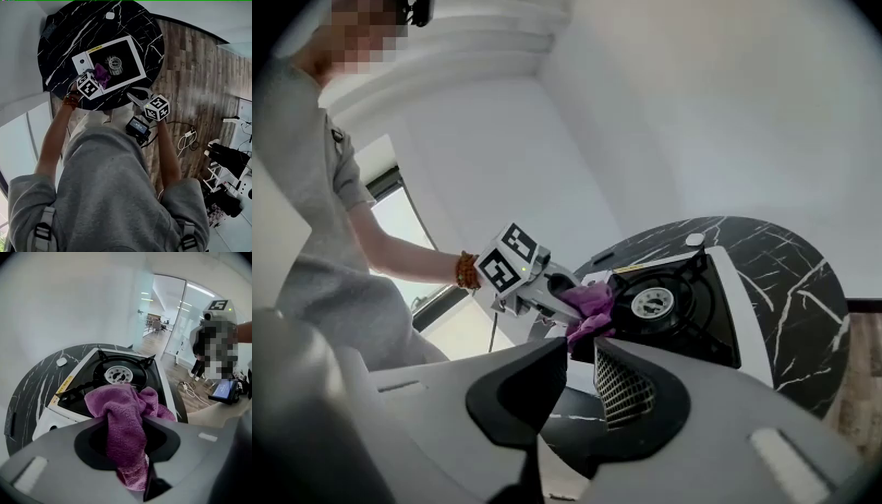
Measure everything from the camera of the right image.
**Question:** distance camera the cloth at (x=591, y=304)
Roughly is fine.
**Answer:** Close to 10 inches.

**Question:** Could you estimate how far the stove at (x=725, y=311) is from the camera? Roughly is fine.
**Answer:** Its depth is about 6 inches.

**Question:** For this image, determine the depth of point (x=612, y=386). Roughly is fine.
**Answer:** Estimated at 3 inches.

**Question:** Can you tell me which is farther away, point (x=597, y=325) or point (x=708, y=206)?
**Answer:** Point (x=708, y=206) lies farther out.

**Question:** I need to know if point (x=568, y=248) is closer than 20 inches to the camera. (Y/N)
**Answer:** N

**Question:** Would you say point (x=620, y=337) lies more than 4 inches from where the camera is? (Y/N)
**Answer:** Y

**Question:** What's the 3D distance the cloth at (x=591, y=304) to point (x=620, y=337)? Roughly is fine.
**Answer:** About 3 inches.

